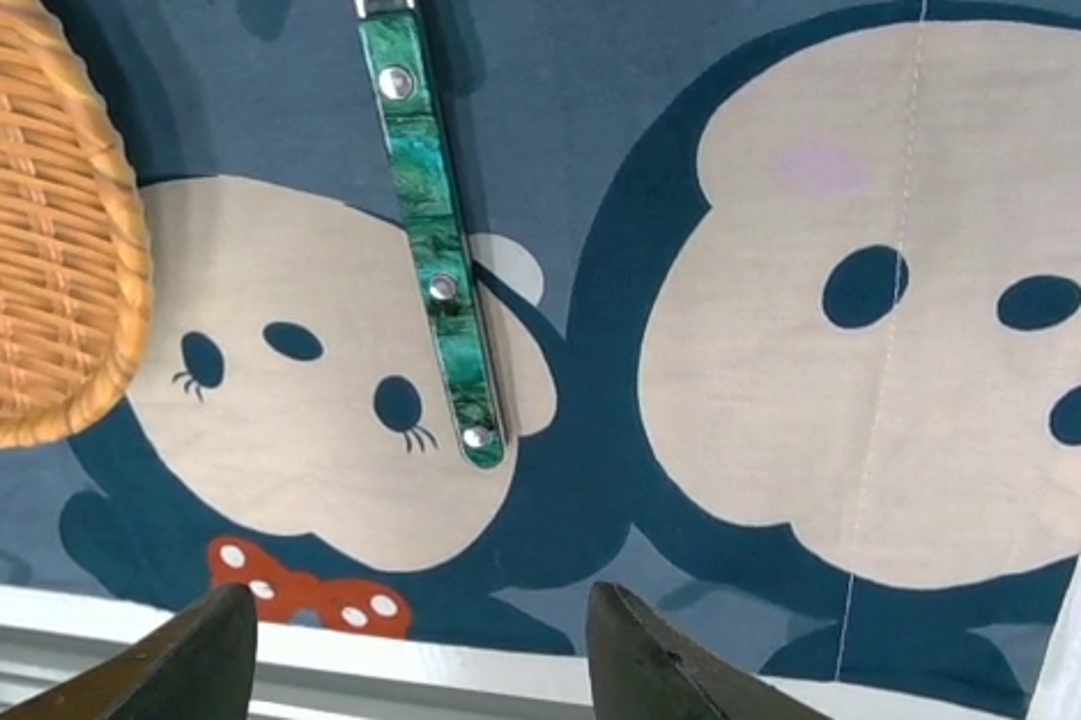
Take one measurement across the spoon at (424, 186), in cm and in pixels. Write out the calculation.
Real size ≈ 1.2 cm
Edge pixels: (399, 192), (453, 181)
Size in the image = √((453 - 399)² + (192 - 181)²) = 55 px
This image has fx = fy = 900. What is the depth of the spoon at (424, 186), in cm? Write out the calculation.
Depth = focal length × real size / size in the image = 900 × 1.2 / 55 = 19.6 cm
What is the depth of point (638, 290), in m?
0.197
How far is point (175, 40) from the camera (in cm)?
18.7
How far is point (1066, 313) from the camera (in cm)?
17.2
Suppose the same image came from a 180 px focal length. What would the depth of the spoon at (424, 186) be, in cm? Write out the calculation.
Depth = focal length × real size / size in the image = 180 × 1.2 / 55 = 3.9 cm
